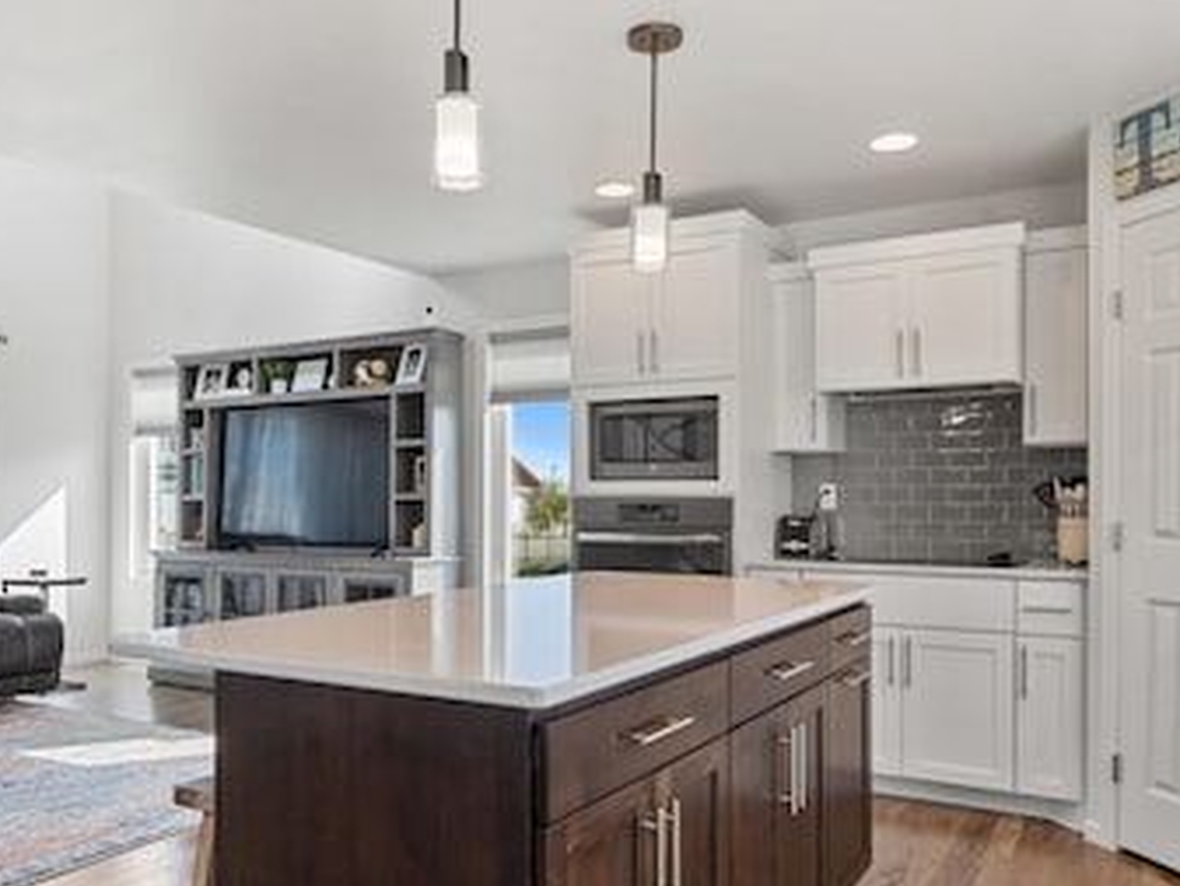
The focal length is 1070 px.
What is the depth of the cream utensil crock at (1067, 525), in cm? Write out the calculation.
Edges: (1060, 476), (1074, 567)
Actual size: about 34.1 cm
Size in the image = sqrt((1074 - 1060)^2 + (567 - 476)^2) = 92 px
Depth = focal length * actual size / size in the image = 1070 * 34.1 / 92 = 396.6 cm
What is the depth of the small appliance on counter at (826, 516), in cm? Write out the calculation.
Edges: (828, 481), (828, 560)
Actual size: about 34.3 cm
Size in the image = 560 - 481 = 79 px
Depth = focal length * actual size / size in the image = 1070 * 34.3 / 79 = 464.6 cm
